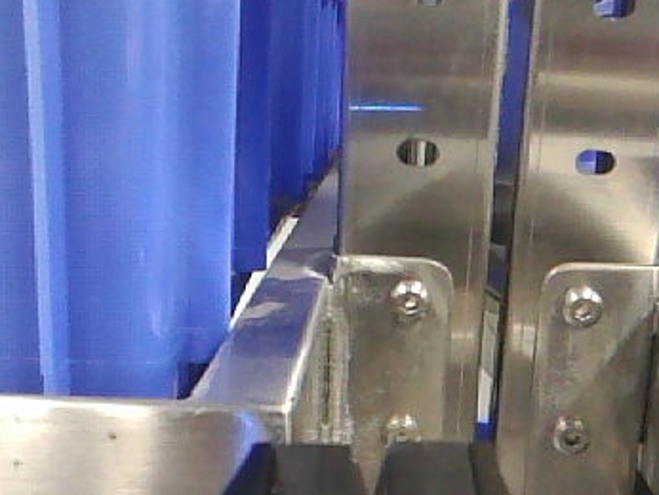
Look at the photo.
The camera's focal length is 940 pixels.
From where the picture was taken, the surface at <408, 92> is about 0.270 m away.
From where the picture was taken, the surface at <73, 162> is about 0.212 m away.
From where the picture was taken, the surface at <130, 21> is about 0.206 m away.
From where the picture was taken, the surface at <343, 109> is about 0.221 m away.
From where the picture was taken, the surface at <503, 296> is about 0.296 m away.
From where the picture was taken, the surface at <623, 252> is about 0.299 m away.
